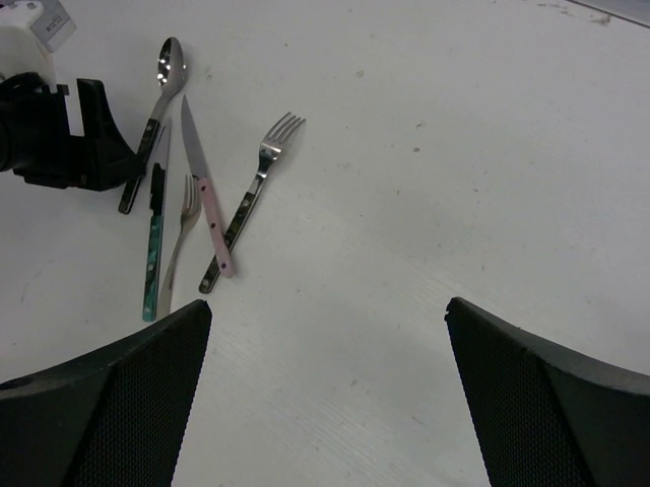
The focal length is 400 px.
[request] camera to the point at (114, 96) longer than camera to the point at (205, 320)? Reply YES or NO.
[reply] YES
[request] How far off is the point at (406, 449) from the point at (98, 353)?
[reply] Approx. 0.320 metres
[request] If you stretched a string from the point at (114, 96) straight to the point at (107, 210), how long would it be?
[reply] Approx. 0.148 metres
